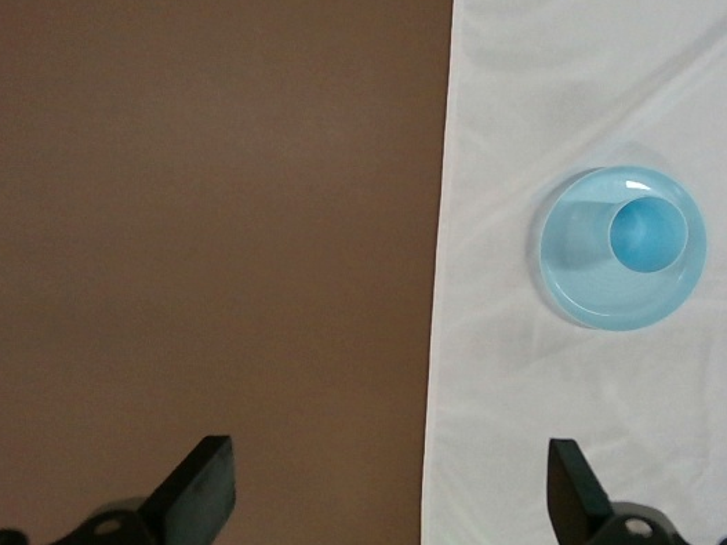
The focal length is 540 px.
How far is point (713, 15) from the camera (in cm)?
56.3
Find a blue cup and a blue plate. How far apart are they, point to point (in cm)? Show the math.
Blue cup: at (650, 235), depth ≈ 58.9 cm
Blue plate: at (584, 282), depth ≈ 60.6 cm
Difference across the image ≈ 8.6 cm
Depth difference = 60.6 - 58.9 = 1.7 cm
Distance = √(difference across the image² + depth difference²) = √(8.6² + 1.7²) = 8.8 cm
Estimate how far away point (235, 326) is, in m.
0.629
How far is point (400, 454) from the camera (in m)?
0.650
